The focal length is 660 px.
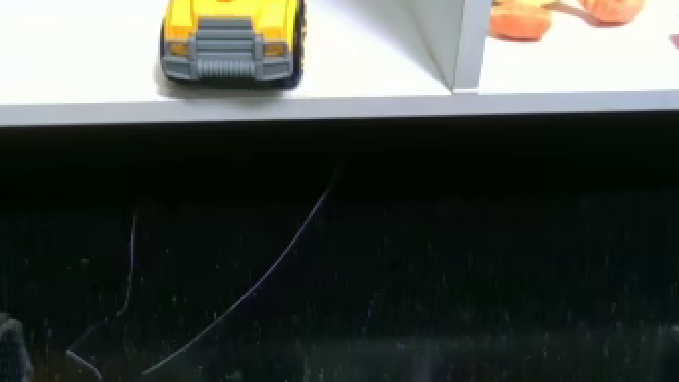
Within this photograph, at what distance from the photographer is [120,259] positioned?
0.34 m

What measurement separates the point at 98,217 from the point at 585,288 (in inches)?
10.56

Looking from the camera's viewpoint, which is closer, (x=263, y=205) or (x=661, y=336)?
(x=661, y=336)

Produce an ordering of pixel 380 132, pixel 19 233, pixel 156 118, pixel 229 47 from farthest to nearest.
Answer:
pixel 380 132 > pixel 19 233 > pixel 156 118 > pixel 229 47

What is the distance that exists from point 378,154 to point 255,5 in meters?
0.19

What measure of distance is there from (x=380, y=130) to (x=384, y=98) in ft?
0.53

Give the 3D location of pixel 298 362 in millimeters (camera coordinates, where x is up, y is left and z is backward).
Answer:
(-76, 19, -294)

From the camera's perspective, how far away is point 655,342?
1.033ft

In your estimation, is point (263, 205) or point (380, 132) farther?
point (380, 132)

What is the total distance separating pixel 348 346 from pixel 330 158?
0.517 feet

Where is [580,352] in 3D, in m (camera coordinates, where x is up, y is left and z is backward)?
(-0.073, -0.109, -0.308)

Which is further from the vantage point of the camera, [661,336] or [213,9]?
[661,336]

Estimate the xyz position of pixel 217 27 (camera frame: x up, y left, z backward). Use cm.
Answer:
(6.7, 5.1, -26.5)

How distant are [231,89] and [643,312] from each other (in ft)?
0.75

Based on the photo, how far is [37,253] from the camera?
0.34 metres

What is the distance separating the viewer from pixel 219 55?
10.53 inches

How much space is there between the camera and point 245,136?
449 millimetres

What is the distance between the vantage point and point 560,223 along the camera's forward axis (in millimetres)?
388

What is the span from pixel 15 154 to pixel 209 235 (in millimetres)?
156

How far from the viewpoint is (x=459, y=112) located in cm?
30.9

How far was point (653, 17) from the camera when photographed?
372mm

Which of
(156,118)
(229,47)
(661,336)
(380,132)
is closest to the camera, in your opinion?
(229,47)

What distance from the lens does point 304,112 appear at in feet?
0.97
